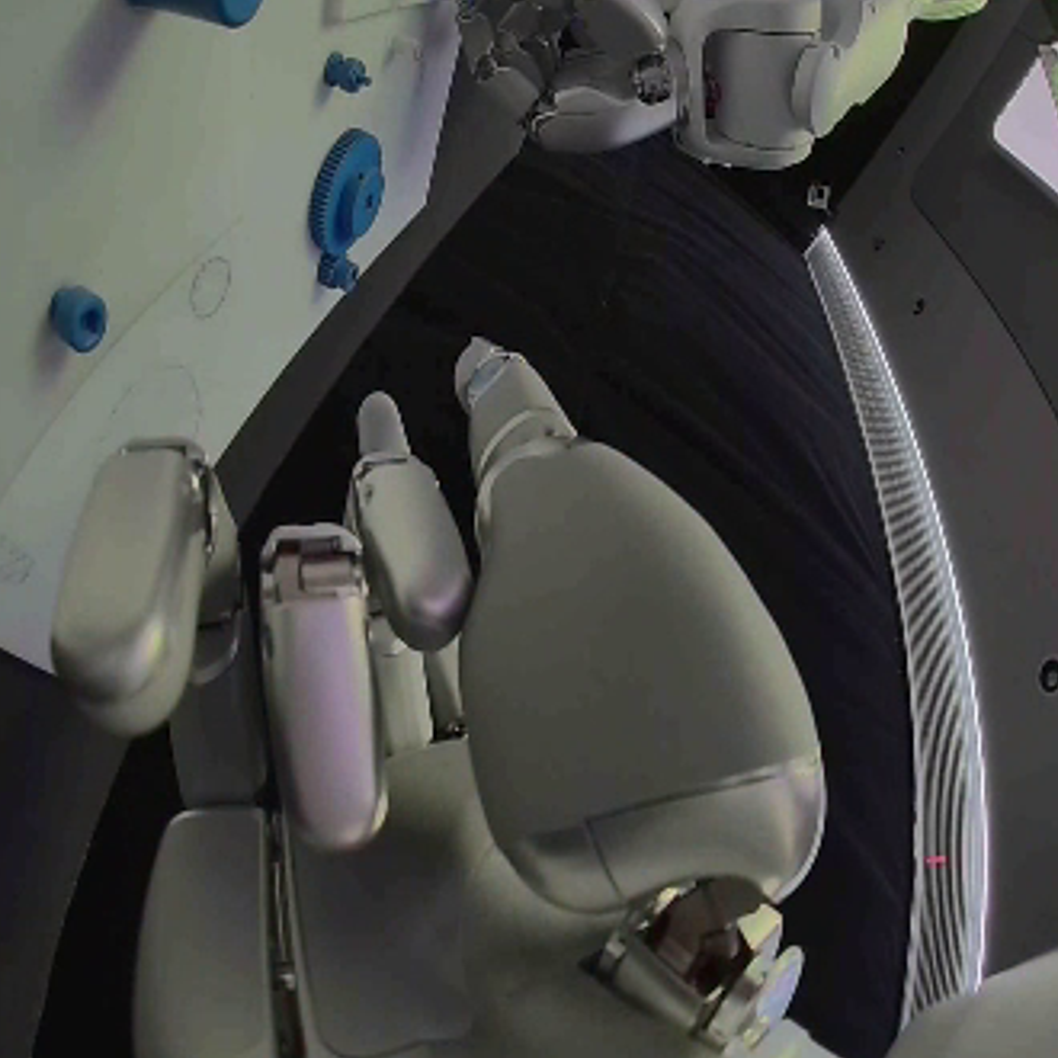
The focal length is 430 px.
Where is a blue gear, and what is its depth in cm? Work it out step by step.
Location: (351, 187)
Edge pixels: (320, 280), (366, 134)
Size in pixels = sqrt((366 - 320)**2 + (280 - 134)**2) = 153 px
True size ~ 7.6 cm
Distance = focal length * true size / size in pixels = 430 * 7.6 / 153 = 21.4 cm
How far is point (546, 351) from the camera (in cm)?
94.6
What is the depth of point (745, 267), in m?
1.65
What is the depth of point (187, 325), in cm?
14.7
